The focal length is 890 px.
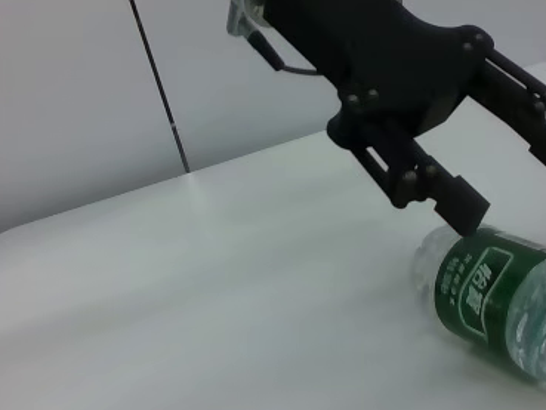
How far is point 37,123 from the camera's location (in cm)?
86.1

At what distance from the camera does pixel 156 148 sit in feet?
2.939

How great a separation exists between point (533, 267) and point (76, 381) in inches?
11.37

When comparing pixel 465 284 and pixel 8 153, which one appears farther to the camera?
pixel 8 153

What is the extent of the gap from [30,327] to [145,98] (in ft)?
0.991

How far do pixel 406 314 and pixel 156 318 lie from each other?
178 mm

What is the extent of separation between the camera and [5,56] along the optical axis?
2.741 feet

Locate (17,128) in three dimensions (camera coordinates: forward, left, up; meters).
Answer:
(0.858, 0.237, 0.071)

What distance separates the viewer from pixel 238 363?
1.713 feet

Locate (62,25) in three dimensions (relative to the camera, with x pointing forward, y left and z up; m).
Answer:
(0.838, 0.190, 0.163)

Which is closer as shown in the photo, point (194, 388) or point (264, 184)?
point (194, 388)

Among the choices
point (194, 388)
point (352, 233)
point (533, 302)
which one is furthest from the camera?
point (352, 233)

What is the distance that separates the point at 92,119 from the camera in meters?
0.872

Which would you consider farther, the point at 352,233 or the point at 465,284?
the point at 352,233

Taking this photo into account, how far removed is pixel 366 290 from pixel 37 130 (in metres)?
0.427

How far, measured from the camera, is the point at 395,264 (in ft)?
1.940

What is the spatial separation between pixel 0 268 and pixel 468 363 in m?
0.455

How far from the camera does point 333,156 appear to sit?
2.721 ft

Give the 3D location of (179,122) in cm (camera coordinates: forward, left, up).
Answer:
(89.1, 9.1, 8.1)

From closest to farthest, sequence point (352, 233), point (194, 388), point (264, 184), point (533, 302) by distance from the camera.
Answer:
1. point (533, 302)
2. point (194, 388)
3. point (352, 233)
4. point (264, 184)

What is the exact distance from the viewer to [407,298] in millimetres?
543

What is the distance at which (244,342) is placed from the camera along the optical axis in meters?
0.545

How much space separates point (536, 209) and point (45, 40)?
476 mm
